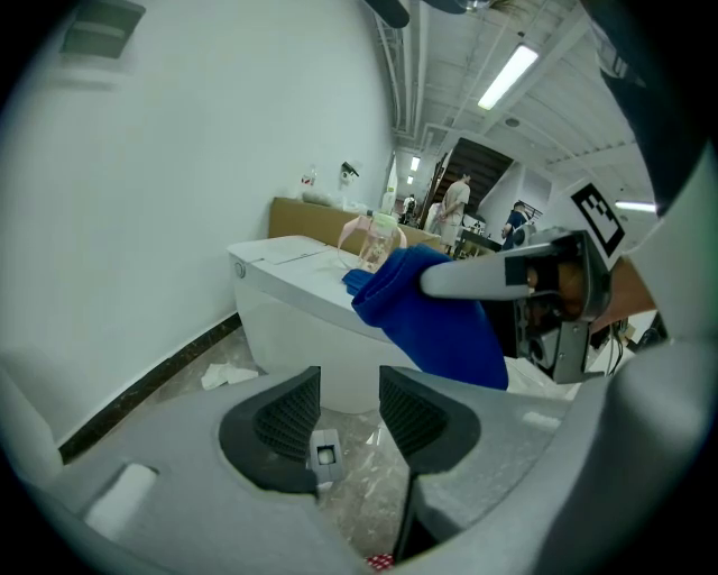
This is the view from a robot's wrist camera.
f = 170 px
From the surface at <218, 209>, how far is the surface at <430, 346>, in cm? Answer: Just about 76.2 cm.
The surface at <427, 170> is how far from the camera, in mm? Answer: Close to 3849 mm.
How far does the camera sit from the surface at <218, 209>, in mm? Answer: Around 505 mm.
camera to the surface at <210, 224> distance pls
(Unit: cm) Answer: Maybe 49.6 cm.
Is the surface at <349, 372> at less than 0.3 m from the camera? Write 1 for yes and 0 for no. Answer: 0
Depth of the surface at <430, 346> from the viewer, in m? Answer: The surface at <430, 346> sits about 0.119 m away.
